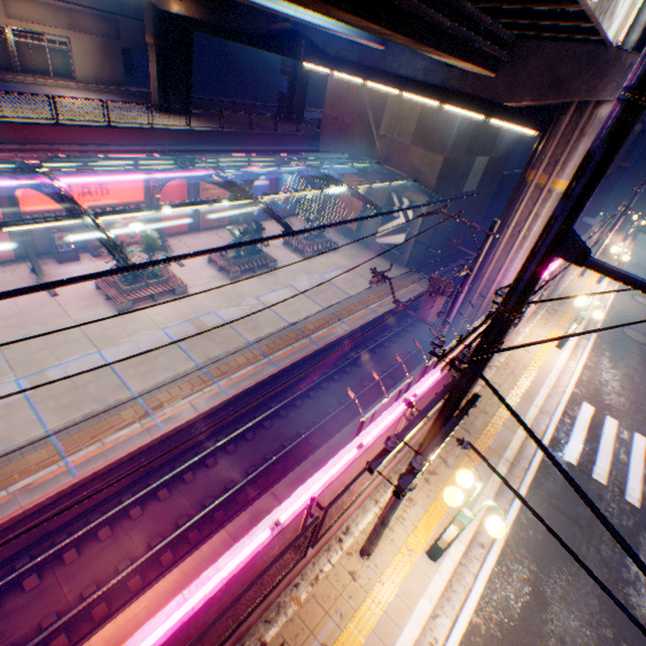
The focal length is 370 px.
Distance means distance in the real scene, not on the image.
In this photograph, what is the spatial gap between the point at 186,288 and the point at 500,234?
1720cm

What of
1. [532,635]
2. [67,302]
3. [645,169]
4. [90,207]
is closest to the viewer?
[532,635]

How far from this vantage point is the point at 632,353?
49.5 ft

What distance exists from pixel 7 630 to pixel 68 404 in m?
6.99

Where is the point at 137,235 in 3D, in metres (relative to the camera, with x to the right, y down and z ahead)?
(-12.14, -5.73, 24.64)

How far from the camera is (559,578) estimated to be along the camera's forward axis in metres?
7.10

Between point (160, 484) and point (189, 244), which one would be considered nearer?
point (160, 484)

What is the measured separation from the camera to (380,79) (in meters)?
18.7

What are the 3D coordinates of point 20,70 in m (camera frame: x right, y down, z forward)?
(-25.88, -21.65, 32.66)

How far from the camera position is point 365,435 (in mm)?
8477

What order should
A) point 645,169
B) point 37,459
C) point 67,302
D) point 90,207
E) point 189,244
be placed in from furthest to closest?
point 645,169
point 189,244
point 90,207
point 67,302
point 37,459

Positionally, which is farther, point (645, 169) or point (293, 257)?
point (645, 169)

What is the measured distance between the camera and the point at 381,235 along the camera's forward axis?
31.0m

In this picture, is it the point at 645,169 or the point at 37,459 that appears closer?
the point at 37,459

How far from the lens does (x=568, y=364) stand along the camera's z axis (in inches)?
528

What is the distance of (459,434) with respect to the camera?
9.37 meters

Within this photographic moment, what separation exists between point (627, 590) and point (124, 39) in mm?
50661

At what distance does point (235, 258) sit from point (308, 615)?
72.3 ft

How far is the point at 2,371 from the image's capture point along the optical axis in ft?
51.0

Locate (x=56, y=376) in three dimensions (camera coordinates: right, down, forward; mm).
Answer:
(-11059, 2240, 15803)

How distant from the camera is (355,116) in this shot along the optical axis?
2998 centimetres

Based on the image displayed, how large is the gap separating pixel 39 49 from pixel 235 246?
3687 cm

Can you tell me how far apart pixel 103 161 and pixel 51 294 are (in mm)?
7484
